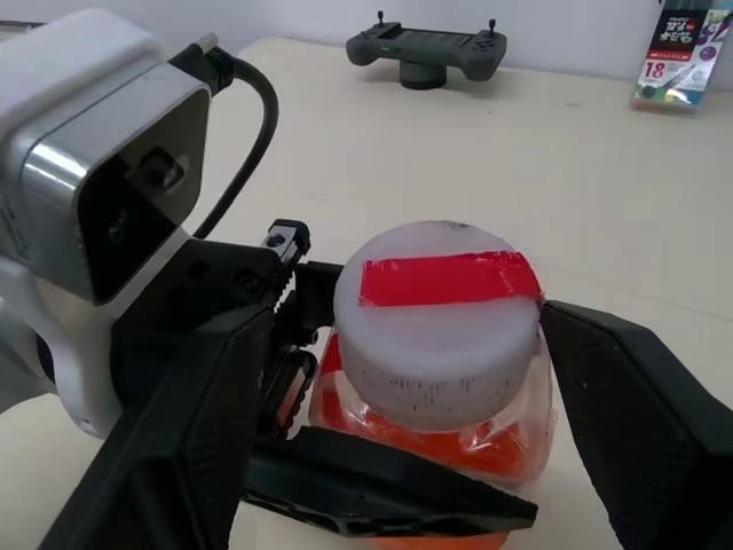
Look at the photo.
Question: Please give distance of pixel (78, 165) from the cap at (439, 314). [meters] Round it. Use a full sentence.
Answer: Pixel (78, 165) and the cap at (439, 314) are 0.07m apart.

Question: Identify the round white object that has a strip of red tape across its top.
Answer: It is the lid of a container.

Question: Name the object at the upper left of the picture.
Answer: It is a silver and white camera with a black cable.

Question: Camera distance of the cap at (439, 314)? [meters] Round it. Use a full sentence.
Answer: The cap at (439, 314) appears at a camera distance of 0.09m.

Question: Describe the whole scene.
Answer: Black gripper jaws surround a container with a white lid and an orange-red body above a pale tabletop. A silver and white camera with a black cable is mounted at the left. A dark handheld controller and a colorful pack sit near the back of the table.

